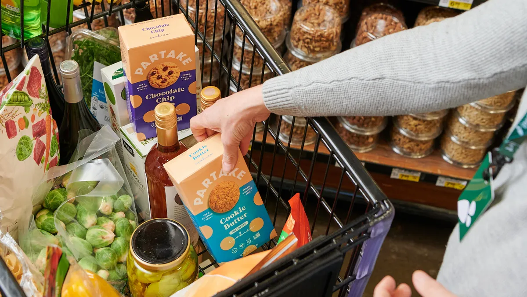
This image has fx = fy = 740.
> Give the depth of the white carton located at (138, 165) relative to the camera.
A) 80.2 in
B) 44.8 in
B
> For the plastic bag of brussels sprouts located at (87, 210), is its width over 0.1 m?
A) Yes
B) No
A
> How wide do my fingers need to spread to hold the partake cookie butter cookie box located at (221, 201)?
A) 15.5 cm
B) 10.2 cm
B
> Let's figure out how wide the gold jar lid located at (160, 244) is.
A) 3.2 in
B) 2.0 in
A
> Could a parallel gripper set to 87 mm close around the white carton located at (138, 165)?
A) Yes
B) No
B
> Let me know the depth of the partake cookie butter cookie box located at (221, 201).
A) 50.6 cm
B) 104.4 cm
B
